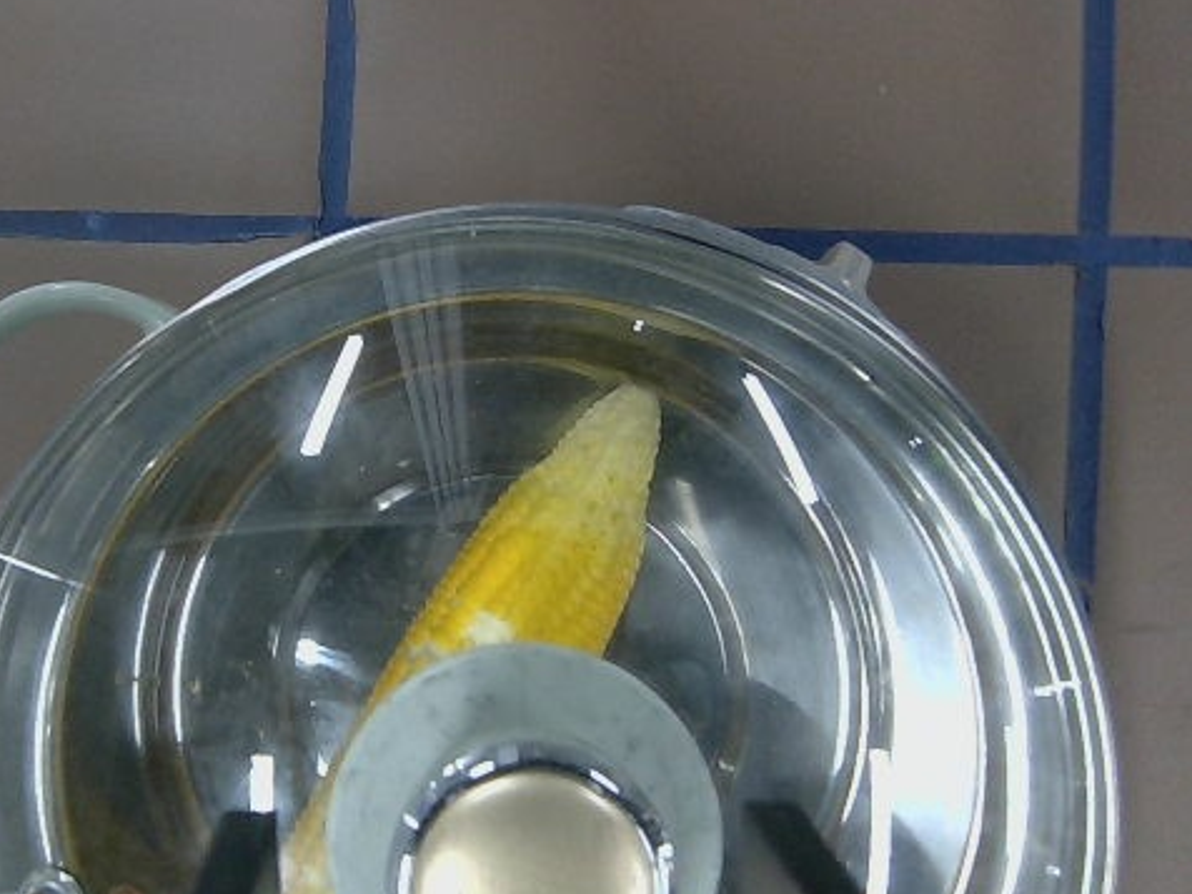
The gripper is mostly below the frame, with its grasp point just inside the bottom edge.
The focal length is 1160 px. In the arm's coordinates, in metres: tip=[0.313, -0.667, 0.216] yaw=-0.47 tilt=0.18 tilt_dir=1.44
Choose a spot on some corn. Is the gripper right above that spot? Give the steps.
Corn: at (547, 572)
Going straight down, the gripper lands at: (508, 833)
Error right in the image ≈ 0.011 m
Error up in the image ≈ 0.036 m
Image right, in the arm's axes = (cos(yaw), sin(yaw)) = (cos(-0.47), sin(-0.47)) = (0.892, -0.453)
Image up, in the arm's axes = (-sin(yaw), cos(yaw)) = (0.453, 0.892)
Move = error right · image right + error up · image up = 0.011 · (0.892, -0.453) + 0.036 · (0.453, 0.892) = (0.026, 0.027) m
Goal = tip + move = (0.313, -0.667) + (0.026, 0.027) = (0.339, -0.640) m
Distance to move = √(0.026² + 0.027²) = 0.037 m
Lined up (within 0.02 m)? 0.037 ≥ 0.02, so no
